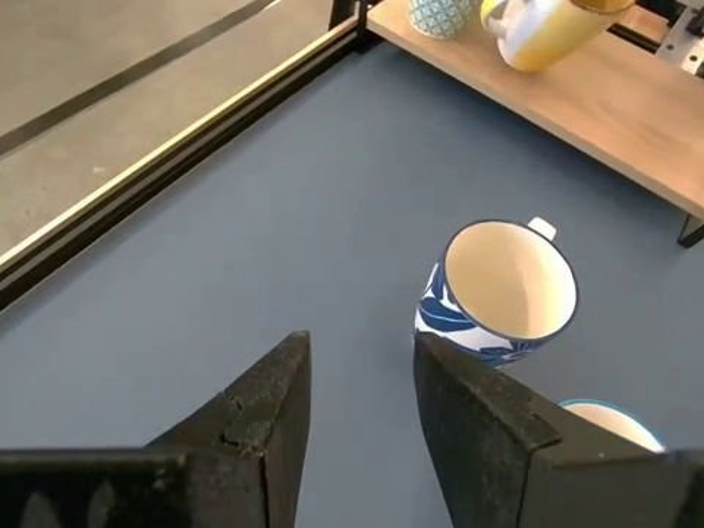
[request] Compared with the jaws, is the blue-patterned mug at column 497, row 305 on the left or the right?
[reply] right
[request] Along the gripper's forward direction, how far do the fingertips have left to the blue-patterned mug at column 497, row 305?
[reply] 196 millimetres
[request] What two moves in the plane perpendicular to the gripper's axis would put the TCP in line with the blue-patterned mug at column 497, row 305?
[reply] right by 108 millimetres, then down by 77 millimetres
